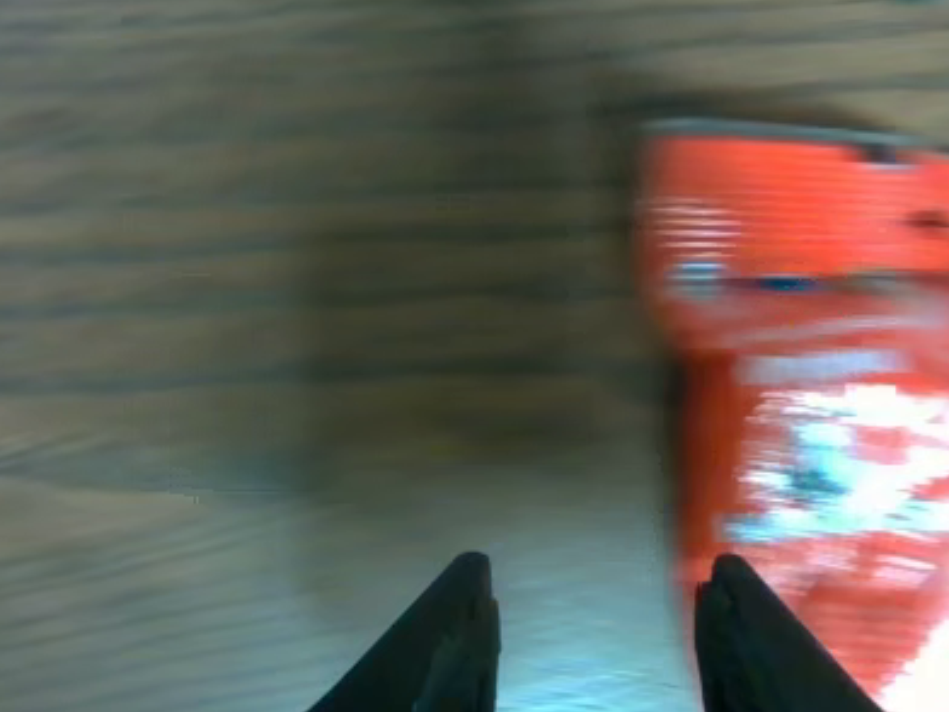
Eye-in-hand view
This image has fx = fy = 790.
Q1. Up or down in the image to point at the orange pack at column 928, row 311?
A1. up

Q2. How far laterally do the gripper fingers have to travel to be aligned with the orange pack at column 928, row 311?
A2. right: 6.3 cm

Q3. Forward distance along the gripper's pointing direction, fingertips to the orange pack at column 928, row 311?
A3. about 6.0 cm

